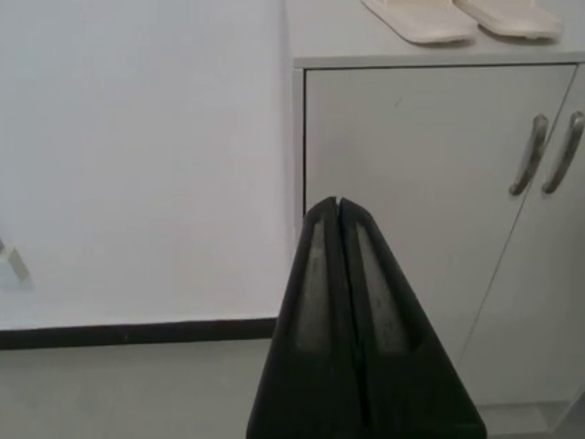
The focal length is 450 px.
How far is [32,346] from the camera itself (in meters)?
0.961

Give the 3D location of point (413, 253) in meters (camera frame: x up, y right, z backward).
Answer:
(-0.040, 0.140, -0.515)

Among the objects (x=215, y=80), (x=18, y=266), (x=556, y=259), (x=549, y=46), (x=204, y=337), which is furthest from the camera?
(x=204, y=337)

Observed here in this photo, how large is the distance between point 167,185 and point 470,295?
49.9 cm

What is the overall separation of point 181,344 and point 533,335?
2.293 feet

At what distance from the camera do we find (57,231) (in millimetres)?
794

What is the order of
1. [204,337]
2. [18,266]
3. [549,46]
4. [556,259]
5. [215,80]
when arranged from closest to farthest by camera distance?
[549,46] < [556,259] < [215,80] < [18,266] < [204,337]

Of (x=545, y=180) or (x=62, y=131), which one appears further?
(x=62, y=131)

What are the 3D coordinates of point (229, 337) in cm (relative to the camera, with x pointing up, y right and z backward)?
(-26.4, -14.1, -98.9)

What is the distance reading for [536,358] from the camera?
677 millimetres

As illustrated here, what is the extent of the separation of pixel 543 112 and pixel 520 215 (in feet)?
0.408

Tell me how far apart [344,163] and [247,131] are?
1.011 ft

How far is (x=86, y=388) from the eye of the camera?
909 millimetres

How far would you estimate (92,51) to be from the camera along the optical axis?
2.041 feet

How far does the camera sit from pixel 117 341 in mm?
971

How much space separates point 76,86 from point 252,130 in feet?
0.848

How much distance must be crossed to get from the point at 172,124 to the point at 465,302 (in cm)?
49.5

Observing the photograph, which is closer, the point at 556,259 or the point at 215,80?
the point at 556,259

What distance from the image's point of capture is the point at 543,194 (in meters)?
0.476

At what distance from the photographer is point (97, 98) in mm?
660

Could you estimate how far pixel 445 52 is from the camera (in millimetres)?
378

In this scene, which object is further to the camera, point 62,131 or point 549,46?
point 62,131

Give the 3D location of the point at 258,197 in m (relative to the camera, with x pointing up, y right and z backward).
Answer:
(0.038, -0.059, -0.774)
